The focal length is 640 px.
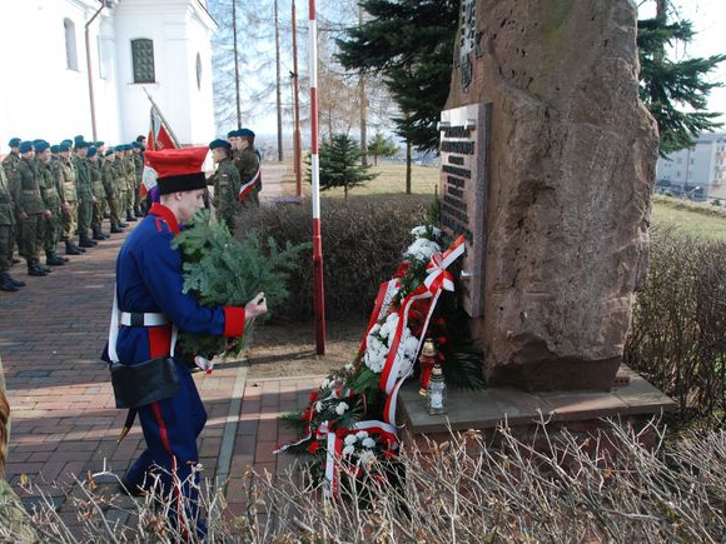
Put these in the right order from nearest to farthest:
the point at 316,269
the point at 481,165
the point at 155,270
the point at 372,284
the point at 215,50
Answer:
the point at 155,270 → the point at 481,165 → the point at 316,269 → the point at 372,284 → the point at 215,50

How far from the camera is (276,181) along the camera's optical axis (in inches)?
966

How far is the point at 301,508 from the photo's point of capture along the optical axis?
1800 mm

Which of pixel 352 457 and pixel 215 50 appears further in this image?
pixel 215 50

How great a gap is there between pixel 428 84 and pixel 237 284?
20.2ft

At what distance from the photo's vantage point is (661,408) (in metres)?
3.47

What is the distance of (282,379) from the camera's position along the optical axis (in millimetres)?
5586

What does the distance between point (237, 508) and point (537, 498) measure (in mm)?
2271

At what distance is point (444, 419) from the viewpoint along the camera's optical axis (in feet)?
11.0

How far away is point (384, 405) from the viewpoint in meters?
3.84

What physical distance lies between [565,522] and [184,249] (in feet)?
7.14

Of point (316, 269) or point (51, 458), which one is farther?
point (316, 269)

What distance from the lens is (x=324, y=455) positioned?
12.6 ft

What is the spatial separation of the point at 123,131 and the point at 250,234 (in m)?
23.4

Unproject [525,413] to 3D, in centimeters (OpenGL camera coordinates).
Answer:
(86, -75, -339)

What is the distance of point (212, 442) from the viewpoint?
4.35 metres

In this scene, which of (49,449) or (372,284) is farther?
(372,284)

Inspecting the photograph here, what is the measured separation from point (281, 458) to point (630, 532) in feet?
9.18

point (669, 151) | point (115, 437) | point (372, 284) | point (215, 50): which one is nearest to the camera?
point (115, 437)

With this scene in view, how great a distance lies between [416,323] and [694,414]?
6.46 feet

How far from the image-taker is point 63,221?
1196 centimetres

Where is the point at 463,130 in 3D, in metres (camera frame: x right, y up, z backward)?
(0.61, 0.86, -3.89)

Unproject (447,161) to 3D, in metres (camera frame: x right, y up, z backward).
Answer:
(0.57, 0.74, -4.32)
